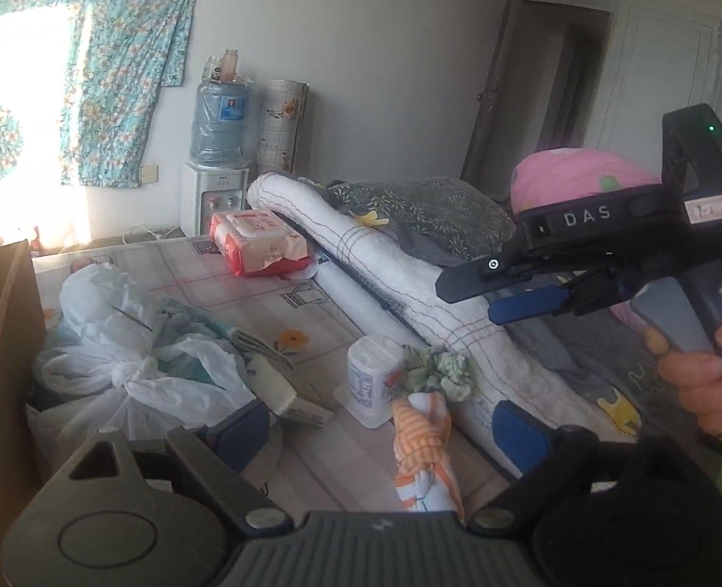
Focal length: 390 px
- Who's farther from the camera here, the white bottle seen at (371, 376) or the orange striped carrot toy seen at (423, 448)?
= white bottle
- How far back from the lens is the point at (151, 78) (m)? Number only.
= 1.370
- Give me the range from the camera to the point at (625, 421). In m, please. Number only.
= 0.327
